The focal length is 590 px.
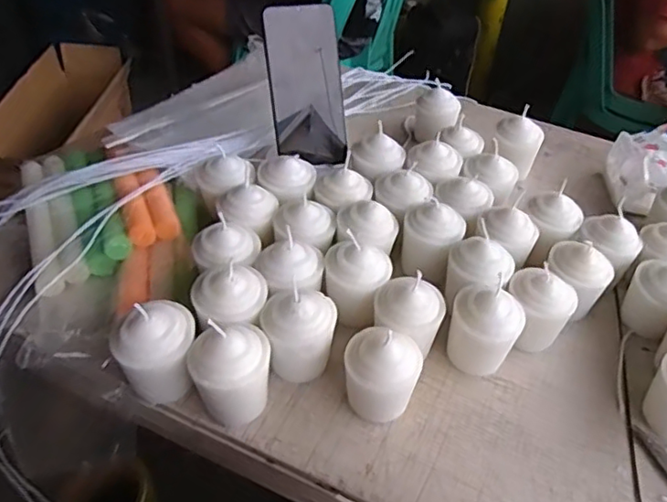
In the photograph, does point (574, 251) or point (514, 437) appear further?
point (574, 251)

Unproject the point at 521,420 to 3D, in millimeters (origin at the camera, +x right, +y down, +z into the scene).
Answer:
(150, 135, 466)

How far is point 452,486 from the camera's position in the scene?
1.394 ft

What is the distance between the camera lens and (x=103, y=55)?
1.62 meters

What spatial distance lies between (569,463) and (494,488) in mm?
66

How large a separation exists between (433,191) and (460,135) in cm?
10.2

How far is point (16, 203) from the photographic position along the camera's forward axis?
610 millimetres

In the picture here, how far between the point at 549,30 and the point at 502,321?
195.6 cm

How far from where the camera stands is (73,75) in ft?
5.35

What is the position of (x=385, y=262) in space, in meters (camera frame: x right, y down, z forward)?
(0.045, 0.010, 0.506)

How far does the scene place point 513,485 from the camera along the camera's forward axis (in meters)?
0.43

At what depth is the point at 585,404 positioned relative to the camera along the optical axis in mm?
478

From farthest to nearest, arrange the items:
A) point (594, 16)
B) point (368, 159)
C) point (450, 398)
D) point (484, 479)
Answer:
1. point (594, 16)
2. point (368, 159)
3. point (450, 398)
4. point (484, 479)

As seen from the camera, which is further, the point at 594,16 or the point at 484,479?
the point at 594,16

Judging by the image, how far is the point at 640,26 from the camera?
1311 millimetres

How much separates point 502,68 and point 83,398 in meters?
2.10

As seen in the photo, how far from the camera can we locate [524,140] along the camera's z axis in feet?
2.17

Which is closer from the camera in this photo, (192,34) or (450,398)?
(450,398)

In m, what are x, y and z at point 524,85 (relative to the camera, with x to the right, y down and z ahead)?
(0.737, -0.636, 2.202)

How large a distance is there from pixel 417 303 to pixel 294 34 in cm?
30.4

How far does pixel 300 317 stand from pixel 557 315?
217 millimetres

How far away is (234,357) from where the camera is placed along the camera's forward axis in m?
0.42

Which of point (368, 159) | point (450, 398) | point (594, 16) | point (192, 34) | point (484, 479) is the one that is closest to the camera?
point (484, 479)
